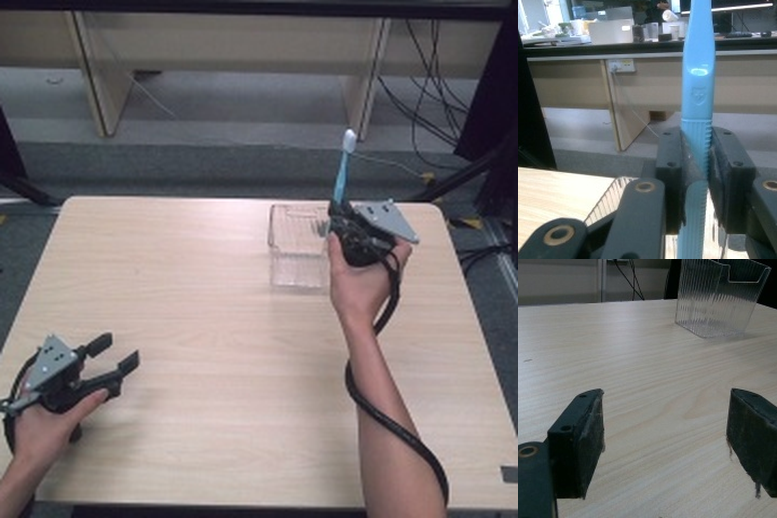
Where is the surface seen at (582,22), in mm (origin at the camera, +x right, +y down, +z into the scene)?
(-464, -772, 1820)

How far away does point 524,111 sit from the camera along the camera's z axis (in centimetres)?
137.8

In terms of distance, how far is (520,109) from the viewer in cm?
137.4

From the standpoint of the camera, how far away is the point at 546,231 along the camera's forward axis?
0.198 ft

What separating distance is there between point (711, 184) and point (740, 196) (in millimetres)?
17

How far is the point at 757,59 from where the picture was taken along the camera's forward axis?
1296 millimetres

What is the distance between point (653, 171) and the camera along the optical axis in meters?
0.082

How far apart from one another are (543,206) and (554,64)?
4.932ft

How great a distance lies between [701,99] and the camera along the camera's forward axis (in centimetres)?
8.9

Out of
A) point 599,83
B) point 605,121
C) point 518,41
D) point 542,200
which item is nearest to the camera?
point 542,200

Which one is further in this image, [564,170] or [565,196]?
[564,170]

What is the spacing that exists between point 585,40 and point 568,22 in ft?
1.220

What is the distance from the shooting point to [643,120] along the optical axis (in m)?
2.089

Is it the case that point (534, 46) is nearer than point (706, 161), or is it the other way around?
point (706, 161)

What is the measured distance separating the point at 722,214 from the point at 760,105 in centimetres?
149.3

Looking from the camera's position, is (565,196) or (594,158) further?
(594,158)

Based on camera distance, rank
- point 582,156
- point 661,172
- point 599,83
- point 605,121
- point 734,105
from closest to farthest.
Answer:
point 661,172, point 734,105, point 599,83, point 582,156, point 605,121

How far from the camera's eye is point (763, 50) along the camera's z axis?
848mm

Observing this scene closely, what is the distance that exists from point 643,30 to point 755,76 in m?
0.784

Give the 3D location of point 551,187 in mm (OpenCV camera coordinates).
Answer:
(-167, 101, 448)

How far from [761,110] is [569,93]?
4.251 feet

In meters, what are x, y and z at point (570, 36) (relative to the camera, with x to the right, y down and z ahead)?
(-0.533, -0.652, 1.788)

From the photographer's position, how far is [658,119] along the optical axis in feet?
7.523
